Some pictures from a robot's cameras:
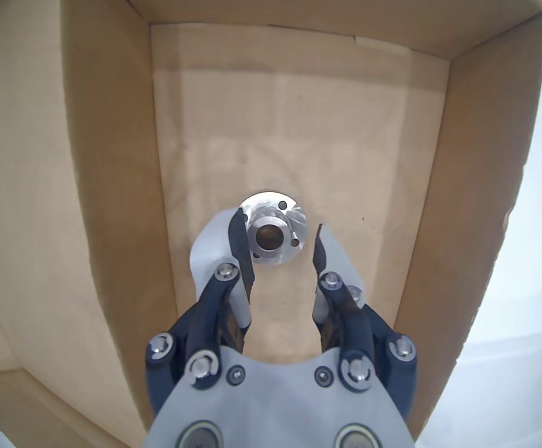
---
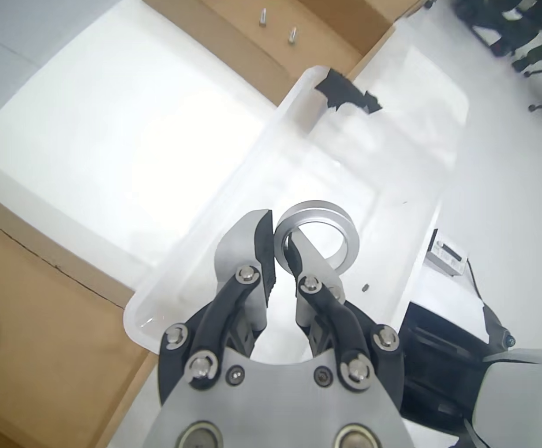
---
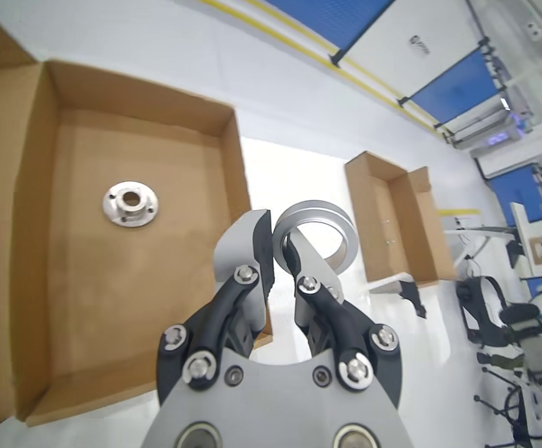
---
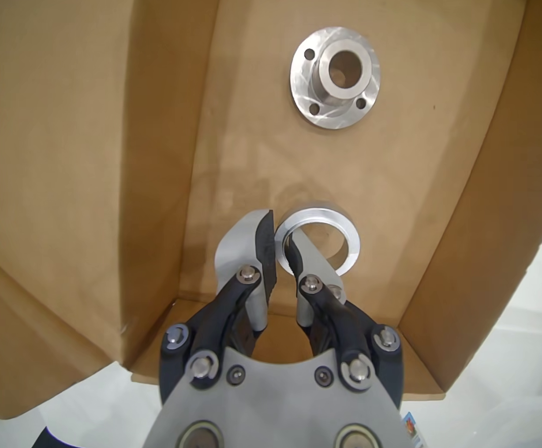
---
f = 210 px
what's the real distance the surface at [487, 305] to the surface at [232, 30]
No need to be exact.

24 centimeters.

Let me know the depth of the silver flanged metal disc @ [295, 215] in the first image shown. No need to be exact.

16 centimeters.

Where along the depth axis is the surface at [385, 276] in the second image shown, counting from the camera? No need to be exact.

31 centimeters.

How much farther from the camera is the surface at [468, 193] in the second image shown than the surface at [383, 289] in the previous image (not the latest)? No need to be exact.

73 centimeters.

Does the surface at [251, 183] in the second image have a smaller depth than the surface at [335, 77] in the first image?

No.

